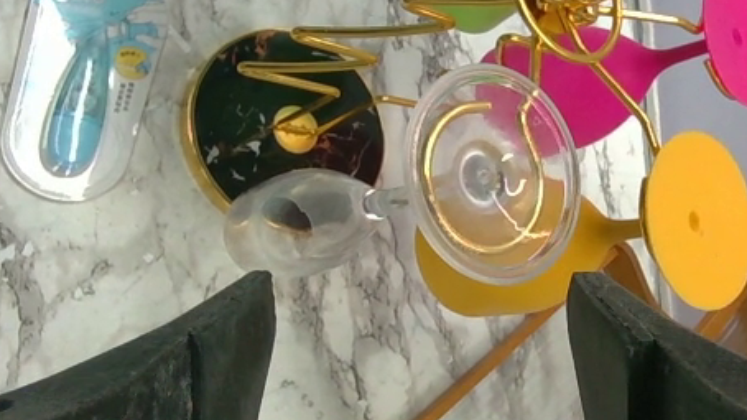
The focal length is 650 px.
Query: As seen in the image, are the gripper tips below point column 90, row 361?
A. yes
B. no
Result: B
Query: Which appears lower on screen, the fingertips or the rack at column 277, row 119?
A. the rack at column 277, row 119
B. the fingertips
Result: B
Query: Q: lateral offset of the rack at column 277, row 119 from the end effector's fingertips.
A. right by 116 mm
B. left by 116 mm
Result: B
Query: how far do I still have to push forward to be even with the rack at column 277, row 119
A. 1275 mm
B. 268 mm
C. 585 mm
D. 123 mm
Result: B
